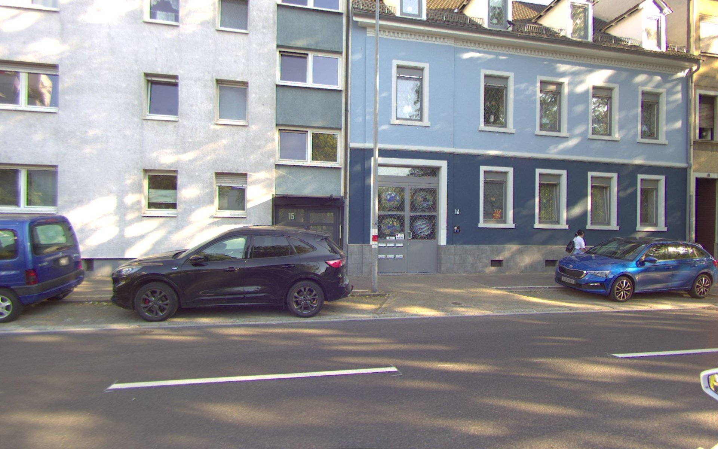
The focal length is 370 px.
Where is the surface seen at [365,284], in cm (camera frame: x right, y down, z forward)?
(11, 146, 978)

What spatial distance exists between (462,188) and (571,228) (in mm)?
3815

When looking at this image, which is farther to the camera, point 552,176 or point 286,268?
point 552,176

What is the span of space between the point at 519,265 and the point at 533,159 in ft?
12.4

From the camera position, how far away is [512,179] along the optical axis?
527 inches

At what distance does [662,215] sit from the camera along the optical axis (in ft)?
49.0

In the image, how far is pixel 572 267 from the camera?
9.60 meters

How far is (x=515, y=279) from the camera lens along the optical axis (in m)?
11.1

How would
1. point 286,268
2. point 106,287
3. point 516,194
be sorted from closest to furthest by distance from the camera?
point 286,268 < point 106,287 < point 516,194

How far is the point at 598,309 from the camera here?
26.1 feet

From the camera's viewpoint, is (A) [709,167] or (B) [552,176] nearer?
(B) [552,176]

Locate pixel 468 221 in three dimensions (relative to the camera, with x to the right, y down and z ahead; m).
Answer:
(3.78, -0.19, 13.07)

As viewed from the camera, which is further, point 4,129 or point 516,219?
point 516,219

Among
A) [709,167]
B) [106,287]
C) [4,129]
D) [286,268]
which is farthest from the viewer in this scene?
[709,167]

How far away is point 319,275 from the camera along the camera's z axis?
7298 mm

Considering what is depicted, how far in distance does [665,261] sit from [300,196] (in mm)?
10280

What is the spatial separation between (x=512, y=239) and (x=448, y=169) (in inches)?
138

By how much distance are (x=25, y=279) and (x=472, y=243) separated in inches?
465

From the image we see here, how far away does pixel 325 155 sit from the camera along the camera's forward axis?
1486 centimetres

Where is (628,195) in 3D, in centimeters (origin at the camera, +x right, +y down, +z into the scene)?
(1048, -122, 1445)

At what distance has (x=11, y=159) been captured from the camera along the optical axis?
1021cm

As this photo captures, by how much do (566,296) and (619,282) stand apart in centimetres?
129

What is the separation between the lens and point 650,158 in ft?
48.2
